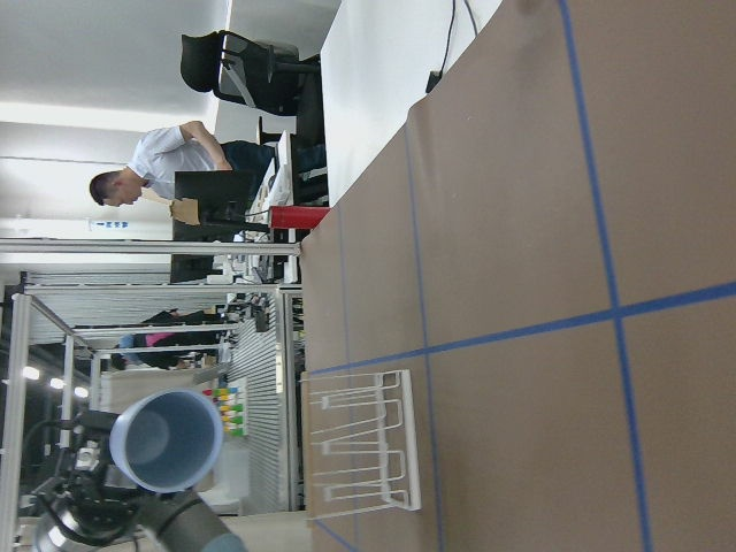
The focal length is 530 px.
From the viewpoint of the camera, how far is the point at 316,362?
1.040 m

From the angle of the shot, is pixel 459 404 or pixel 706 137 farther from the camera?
pixel 459 404

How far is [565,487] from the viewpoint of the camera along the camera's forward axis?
0.481 metres

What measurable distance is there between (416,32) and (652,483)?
2.789 ft

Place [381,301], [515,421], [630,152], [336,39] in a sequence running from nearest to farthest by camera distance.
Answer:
[630,152], [515,421], [381,301], [336,39]

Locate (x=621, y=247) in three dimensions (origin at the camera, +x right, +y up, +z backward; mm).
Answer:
(217, 23, -454)

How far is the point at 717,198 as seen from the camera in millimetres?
387

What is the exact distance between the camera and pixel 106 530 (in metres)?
0.556

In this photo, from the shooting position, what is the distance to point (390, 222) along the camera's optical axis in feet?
2.749

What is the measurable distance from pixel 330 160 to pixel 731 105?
0.977 meters

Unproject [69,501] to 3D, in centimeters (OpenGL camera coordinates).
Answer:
(-31.1, -23.7, -55.0)

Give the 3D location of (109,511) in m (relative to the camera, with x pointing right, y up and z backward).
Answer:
(-0.273, -0.251, -0.559)

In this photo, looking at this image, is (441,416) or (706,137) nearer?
(706,137)

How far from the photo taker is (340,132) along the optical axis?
4.080ft

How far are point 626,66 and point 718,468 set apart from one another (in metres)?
0.337

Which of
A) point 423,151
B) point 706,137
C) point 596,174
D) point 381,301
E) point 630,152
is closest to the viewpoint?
point 706,137

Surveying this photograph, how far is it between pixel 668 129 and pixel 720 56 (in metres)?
0.060

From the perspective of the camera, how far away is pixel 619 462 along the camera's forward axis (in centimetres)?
43.4

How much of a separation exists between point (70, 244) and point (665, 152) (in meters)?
1.516

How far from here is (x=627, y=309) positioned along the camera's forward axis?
17.43 inches

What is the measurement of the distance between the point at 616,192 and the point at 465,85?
0.977 ft

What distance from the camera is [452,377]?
64.8 cm

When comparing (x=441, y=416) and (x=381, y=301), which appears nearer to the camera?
(x=441, y=416)
